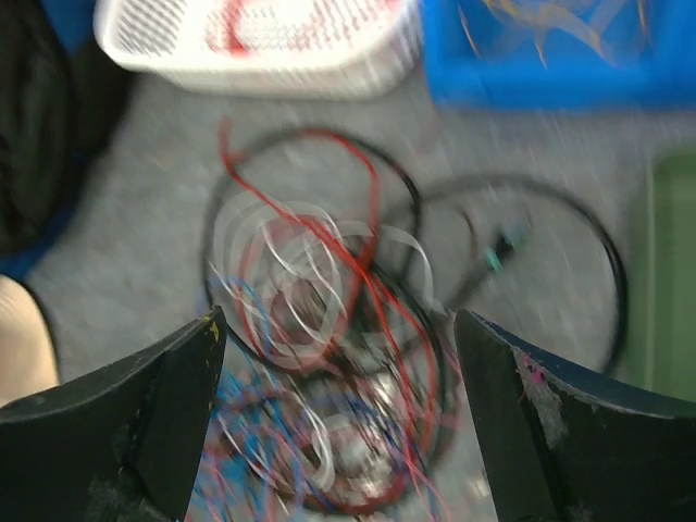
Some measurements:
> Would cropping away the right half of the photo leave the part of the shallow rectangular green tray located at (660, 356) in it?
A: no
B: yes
A: no
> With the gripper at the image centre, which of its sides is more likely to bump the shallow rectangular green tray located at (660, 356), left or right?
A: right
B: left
A: right
